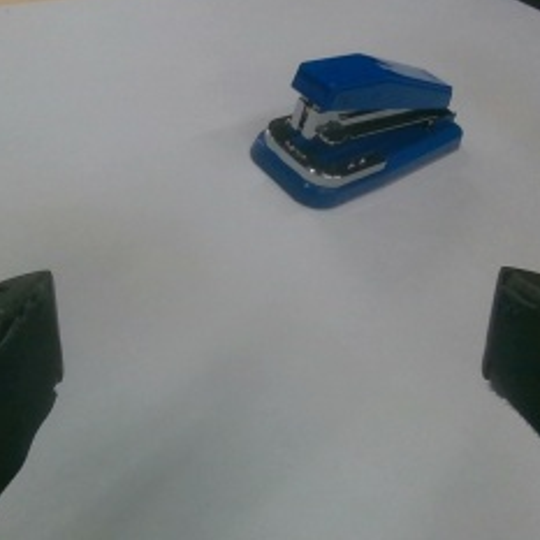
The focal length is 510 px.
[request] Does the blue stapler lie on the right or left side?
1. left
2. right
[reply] 2
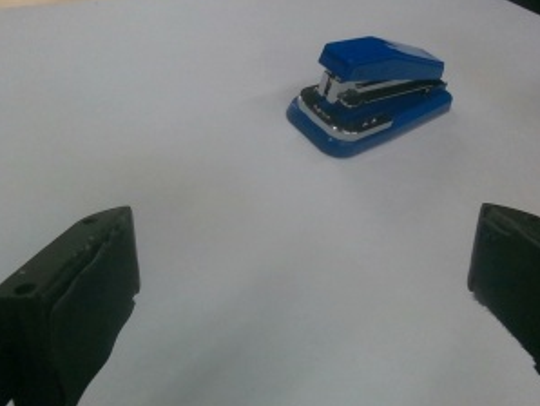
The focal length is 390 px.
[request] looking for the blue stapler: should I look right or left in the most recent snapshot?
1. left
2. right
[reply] 2
